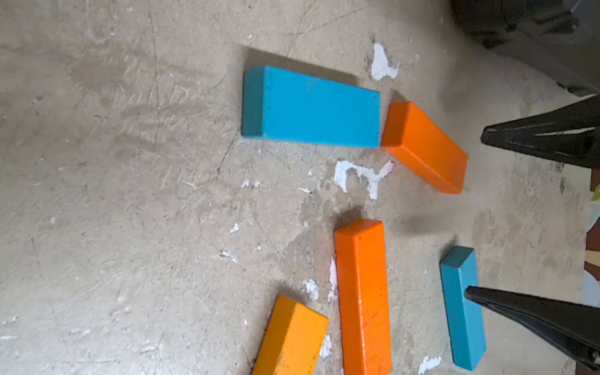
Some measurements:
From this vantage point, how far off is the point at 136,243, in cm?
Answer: 15.5 cm, roughly.
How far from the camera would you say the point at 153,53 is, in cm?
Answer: That's 15.7 cm.
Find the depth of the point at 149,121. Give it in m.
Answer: That's 0.157 m.
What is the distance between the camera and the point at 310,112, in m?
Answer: The depth is 0.204 m.
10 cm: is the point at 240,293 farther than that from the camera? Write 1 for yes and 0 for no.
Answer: 1
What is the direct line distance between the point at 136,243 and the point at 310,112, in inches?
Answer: I get 3.9 in.
